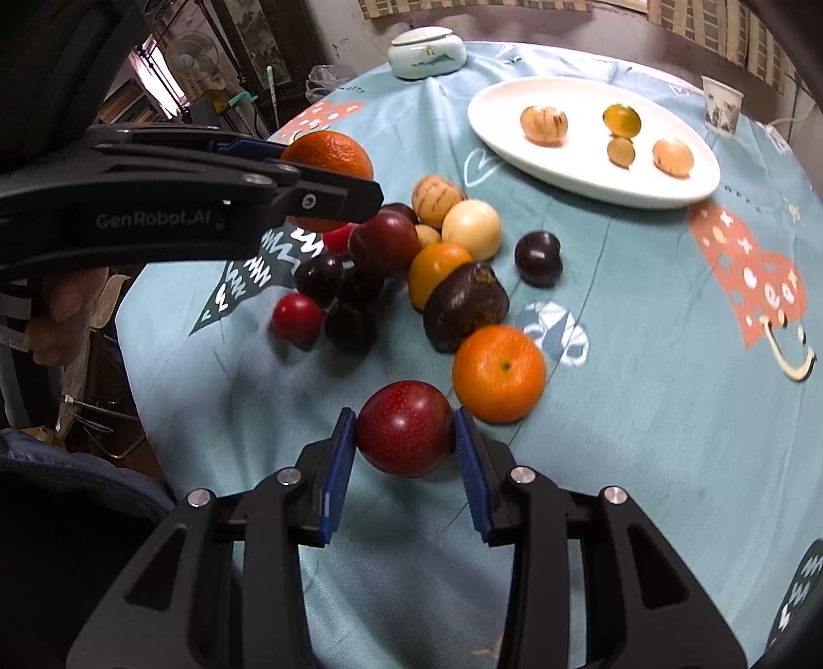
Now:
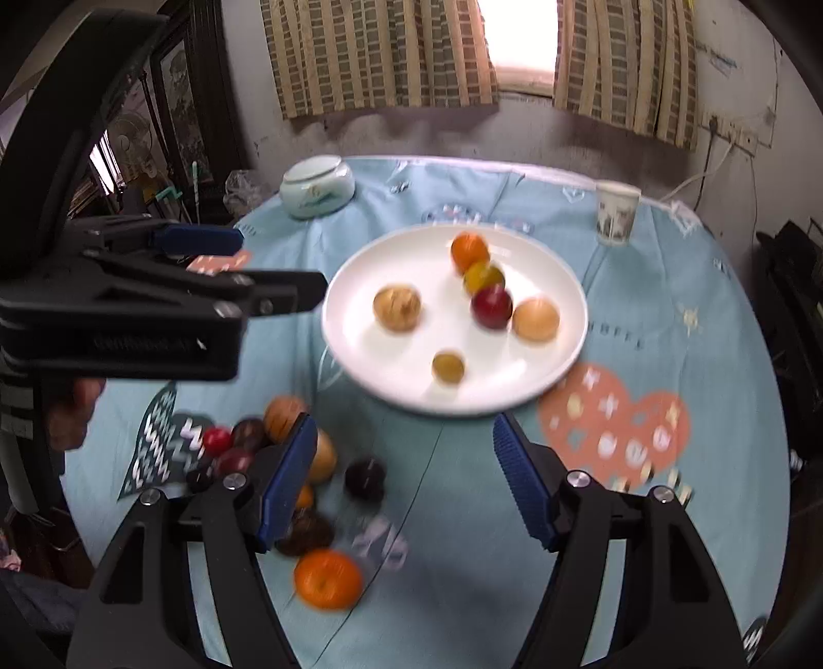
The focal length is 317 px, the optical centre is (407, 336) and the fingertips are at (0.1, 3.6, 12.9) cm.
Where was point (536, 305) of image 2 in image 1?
[672, 142]
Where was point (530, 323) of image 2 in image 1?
[669, 155]
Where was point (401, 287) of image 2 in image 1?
[548, 107]
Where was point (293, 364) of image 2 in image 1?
[436, 166]
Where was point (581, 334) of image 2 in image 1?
[716, 173]
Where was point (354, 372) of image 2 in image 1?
[519, 155]
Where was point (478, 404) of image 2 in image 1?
[649, 192]
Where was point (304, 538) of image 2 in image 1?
[483, 299]
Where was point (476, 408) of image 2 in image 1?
[646, 199]
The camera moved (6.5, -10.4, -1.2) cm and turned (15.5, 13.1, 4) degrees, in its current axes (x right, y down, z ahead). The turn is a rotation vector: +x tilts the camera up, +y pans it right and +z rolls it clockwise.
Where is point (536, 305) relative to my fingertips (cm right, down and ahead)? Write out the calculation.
Match in image 1: (672, 142)
Lens distortion: too large to triangulate
Estimated depth ≈ 26.6 cm
Right of the camera ≈ 11.5 cm
Down from the camera ≈ -2.8 cm
Offset = (right, down, depth) - fingertips = (11.5, -2.8, 26.6) - (0.1, 3.6, 12.9) = (11.4, -6.4, 13.7) cm
Would the fingertips close on that exact spot? no
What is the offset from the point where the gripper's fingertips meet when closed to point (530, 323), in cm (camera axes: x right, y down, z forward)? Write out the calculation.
Match in image 1: (669, 155)
Lens distortion: too large to triangulate
Estimated depth ≈ 26.4 cm
Right of the camera ≈ 10.8 cm
Down from the camera ≈ -1.1 cm
Offset = (right, down, depth) - fingertips = (10.8, -1.1, 26.4) - (0.1, 3.6, 12.9) = (10.7, -4.7, 13.5) cm
Would the fingertips close on that exact spot? no
